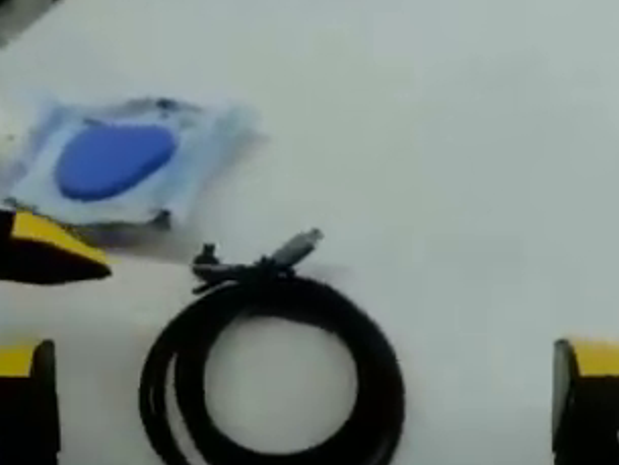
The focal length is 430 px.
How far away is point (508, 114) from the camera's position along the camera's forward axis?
0.779 ft

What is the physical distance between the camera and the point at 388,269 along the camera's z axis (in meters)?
0.196

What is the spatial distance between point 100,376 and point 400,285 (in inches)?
5.98

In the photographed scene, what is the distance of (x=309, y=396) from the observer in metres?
0.168

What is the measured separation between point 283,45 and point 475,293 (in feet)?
0.883

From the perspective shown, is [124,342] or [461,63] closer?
[124,342]

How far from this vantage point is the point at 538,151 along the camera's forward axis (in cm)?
21.5

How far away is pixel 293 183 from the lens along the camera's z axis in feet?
0.795

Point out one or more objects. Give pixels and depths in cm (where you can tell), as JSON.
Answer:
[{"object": "blue-disc packet", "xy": [114, 159], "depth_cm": 27.6}, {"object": "coiled black cable", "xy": [274, 394]}, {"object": "white table", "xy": [617, 86], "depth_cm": 22.8}]

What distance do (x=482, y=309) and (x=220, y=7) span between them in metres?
0.433

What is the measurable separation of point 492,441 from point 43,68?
2.026 ft

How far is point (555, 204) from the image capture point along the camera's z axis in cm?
19.3

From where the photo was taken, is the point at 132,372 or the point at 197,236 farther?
the point at 197,236

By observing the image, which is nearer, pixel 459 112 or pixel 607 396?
pixel 607 396

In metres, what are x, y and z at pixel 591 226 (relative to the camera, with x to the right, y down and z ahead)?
(0.138, 0.003, 0.180)

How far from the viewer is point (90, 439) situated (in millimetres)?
169

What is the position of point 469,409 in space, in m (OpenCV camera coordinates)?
(0.061, 0.071, 0.150)

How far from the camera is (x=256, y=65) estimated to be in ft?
1.091
